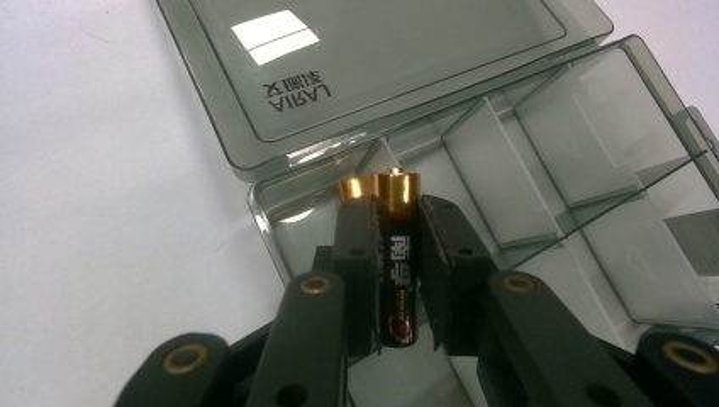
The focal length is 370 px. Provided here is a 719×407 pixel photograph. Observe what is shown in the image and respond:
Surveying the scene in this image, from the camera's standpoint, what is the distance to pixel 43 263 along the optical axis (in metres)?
0.136

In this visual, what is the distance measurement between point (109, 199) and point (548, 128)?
0.200 meters

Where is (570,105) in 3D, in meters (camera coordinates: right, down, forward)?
(0.096, -0.045, 0.167)

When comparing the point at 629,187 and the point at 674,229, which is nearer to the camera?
the point at 629,187

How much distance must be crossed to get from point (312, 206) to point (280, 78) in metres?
0.059

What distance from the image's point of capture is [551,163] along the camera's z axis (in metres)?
0.189

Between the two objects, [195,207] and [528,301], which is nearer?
[528,301]

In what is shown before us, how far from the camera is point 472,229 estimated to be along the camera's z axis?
84 mm

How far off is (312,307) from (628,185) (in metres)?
0.157

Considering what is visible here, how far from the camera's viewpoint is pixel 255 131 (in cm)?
14.7

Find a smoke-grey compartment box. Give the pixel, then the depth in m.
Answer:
[594,109], 0.162 m

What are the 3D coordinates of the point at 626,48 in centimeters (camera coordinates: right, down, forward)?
(12.9, -7.5, 17.7)

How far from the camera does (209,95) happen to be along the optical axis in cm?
14.9

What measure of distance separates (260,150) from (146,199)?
0.054 metres

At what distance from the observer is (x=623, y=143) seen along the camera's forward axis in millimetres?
198

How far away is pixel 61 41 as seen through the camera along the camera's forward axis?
155mm

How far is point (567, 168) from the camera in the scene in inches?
7.16

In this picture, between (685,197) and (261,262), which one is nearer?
(261,262)

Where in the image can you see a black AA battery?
(395, 262)
